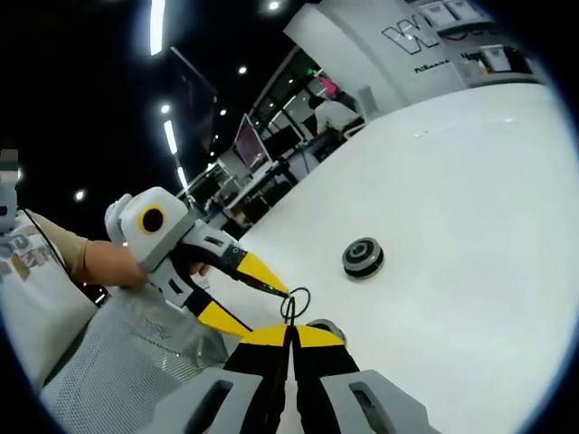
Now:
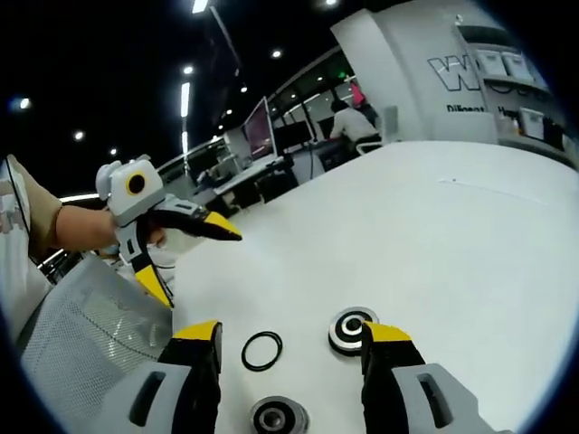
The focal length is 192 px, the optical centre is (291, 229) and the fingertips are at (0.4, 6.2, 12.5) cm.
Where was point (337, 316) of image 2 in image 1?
[347, 250]
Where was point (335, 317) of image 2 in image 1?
[345, 251]
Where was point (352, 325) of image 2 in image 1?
[358, 249]
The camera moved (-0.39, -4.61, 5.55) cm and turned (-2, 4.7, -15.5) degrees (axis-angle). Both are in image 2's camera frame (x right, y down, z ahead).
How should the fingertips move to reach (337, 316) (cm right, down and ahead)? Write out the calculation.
Same point in image 1: (347, 250)
Lens distortion: too large to triangulate
Depth ≈ 14.8 cm
Right of the camera ≈ 3.9 cm
Down from the camera ≈ 7.5 cm
From the fingertips = (right, down, depth) - fingertips = (3.9, 7.5, 14.8) - (0.4, 6.2, 12.5) = (3.5, 1.3, 2.3) cm
Would the fingertips close on that exact spot? no
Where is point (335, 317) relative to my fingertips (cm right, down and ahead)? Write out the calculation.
Same point in image 1: (345, 251)
Lens distortion: too large to triangulate
Depth ≈ 14.8 cm
Right of the camera ≈ 3.7 cm
Down from the camera ≈ 7.6 cm
From the fingertips = (right, down, depth) - fingertips = (3.7, 7.6, 14.8) - (0.4, 6.2, 12.5) = (3.3, 1.4, 2.3) cm
Would the fingertips close on that exact spot? no
